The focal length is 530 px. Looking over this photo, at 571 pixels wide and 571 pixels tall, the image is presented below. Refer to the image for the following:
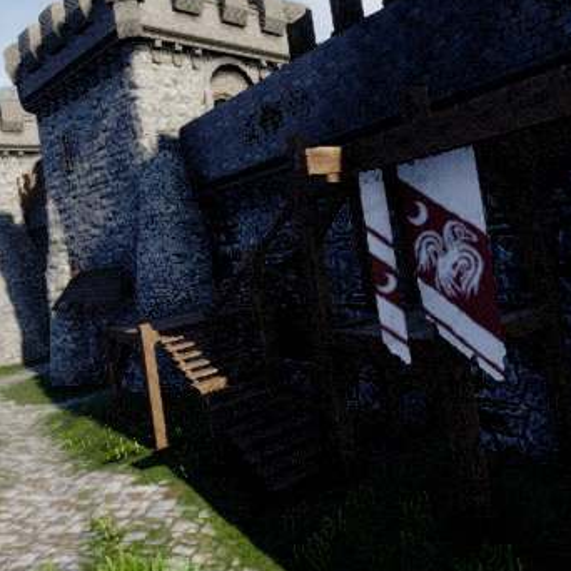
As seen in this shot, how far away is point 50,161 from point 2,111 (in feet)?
38.9

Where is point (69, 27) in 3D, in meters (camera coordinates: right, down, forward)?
(-9.43, -11.27, 21.71)

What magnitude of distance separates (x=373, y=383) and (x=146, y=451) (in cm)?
630

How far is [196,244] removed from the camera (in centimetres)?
2057

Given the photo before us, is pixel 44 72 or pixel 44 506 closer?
pixel 44 506

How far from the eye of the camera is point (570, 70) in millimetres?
4489

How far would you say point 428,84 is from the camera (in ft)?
37.7

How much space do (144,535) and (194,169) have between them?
13.8 meters

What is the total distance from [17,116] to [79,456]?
2796 centimetres

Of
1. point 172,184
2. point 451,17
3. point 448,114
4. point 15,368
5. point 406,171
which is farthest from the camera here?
point 15,368

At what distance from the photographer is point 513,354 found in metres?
11.8

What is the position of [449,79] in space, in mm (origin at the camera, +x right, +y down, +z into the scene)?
(3480, -4426, 11043)

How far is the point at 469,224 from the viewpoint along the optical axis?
6.24 meters

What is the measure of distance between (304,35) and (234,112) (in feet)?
11.5

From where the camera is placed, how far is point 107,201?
73.9 feet

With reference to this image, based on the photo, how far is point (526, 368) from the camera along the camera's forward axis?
1161cm

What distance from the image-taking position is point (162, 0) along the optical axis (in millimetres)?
20023

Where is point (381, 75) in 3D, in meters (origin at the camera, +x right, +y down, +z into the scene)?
(2.29, -5.09, 12.43)

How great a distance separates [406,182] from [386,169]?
3.30ft

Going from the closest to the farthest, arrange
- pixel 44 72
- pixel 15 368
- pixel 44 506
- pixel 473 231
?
pixel 473 231, pixel 44 506, pixel 44 72, pixel 15 368

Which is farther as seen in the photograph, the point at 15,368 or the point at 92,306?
the point at 15,368

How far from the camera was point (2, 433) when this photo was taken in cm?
1920
